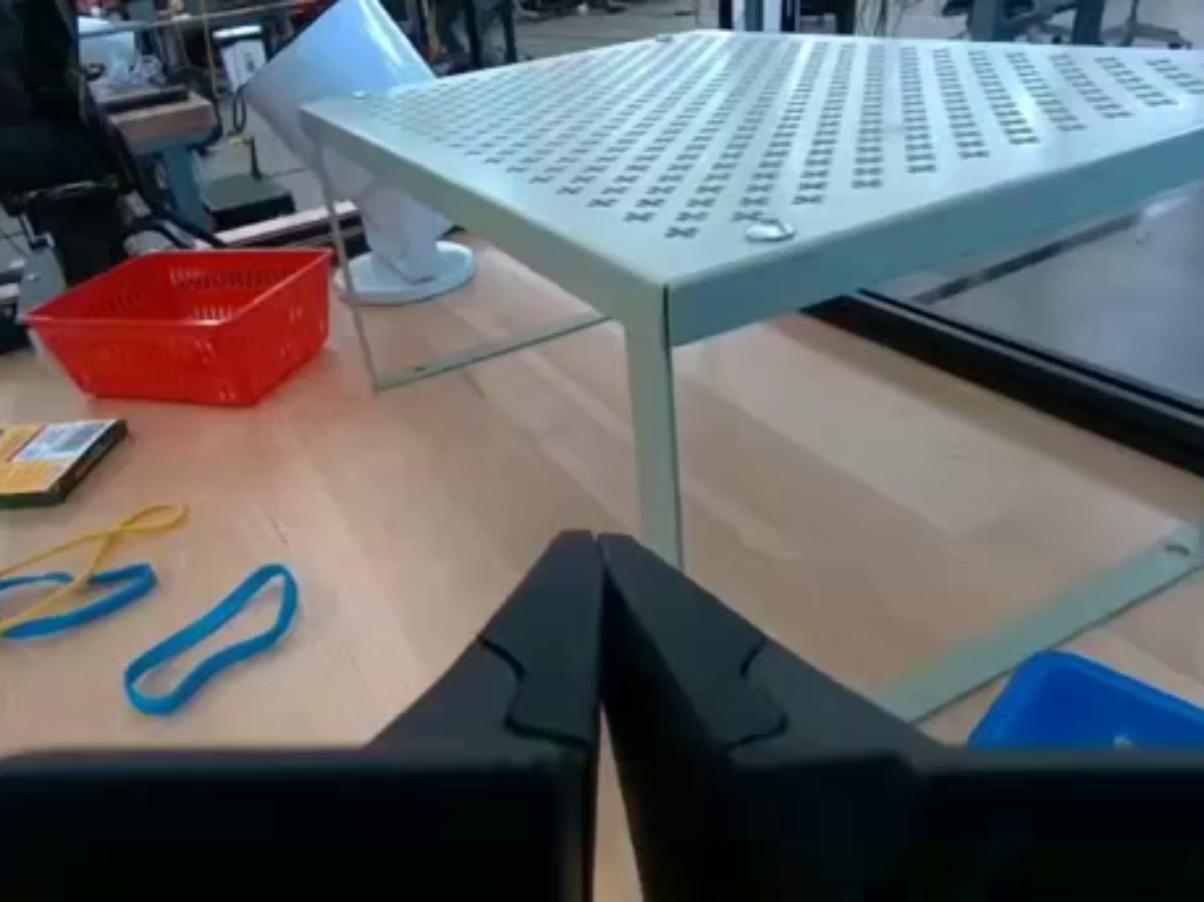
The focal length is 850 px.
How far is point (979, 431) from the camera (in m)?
0.362
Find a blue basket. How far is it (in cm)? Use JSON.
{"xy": [1066, 706], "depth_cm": 17.8}
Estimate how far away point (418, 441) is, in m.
0.414
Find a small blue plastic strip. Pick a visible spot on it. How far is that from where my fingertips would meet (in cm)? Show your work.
Where the fingertips would meet: pixel (605, 572), depth ≈ 10.9 cm
Small blue plastic strip: pixel (150, 704), depth ≈ 27.7 cm
Ahead = object depth − fingertip depth = 27.7 − 10.9 = 16.8 cm
Right of the fingertips ≈ -13.2 cm
Down from the fingertips ≈ 7.2 cm
Total distance = √(ahead² + right² + down²) = √(16.8² + (-13.2)² + 7.2²) = 22.5 cm
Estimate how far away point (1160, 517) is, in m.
0.300
